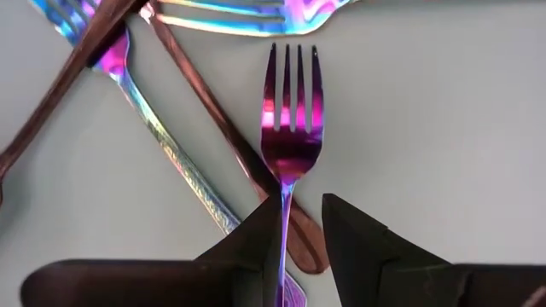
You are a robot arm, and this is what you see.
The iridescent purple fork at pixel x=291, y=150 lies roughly 2.2 cm from the fingertips.
